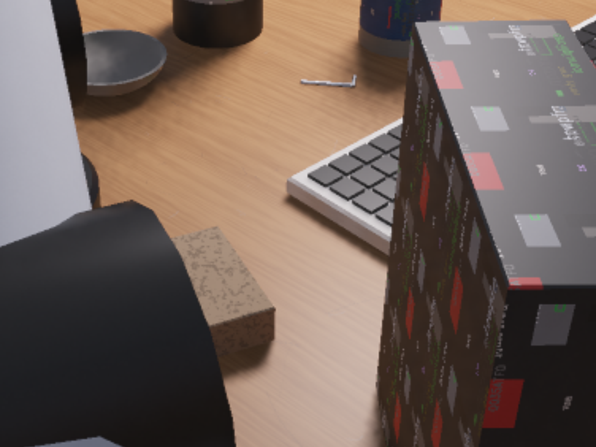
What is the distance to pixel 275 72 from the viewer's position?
32.11 inches

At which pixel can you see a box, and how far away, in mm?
(534,327), 308 mm

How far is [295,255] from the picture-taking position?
636mm

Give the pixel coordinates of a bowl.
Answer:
(121, 61)

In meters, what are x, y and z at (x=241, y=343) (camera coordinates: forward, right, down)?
(0.566, -0.030, 0.064)

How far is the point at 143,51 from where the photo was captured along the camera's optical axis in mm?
812

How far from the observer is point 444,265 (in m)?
0.379

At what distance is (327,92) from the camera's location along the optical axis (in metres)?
0.792

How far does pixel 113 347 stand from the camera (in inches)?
10.25

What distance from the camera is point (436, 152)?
388 millimetres

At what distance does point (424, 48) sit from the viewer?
1.343ft
